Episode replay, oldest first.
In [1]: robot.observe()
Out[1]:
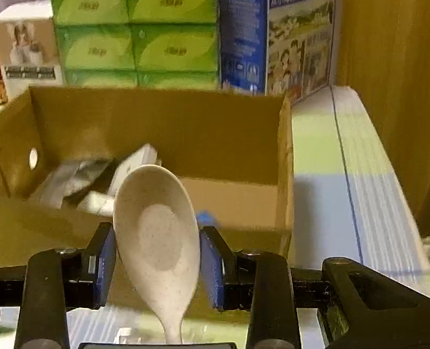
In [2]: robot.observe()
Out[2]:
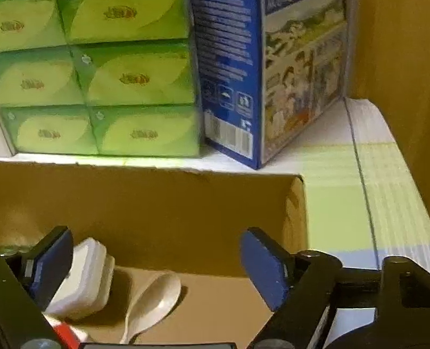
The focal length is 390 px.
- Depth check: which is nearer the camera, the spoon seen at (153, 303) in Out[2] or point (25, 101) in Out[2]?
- The spoon seen at (153, 303) in Out[2]
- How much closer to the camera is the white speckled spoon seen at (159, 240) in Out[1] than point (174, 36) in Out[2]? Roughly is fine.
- 0.24 m
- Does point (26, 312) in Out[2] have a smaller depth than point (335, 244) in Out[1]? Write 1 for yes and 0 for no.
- 1
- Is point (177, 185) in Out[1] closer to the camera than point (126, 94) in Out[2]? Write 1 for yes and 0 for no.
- 1
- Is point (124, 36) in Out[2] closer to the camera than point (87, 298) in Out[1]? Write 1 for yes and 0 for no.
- 0
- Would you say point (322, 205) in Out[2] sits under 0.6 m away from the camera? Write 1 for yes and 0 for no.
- 1
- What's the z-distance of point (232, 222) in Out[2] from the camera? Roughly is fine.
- Roughly 0.31 m
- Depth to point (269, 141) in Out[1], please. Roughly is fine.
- Roughly 0.46 m
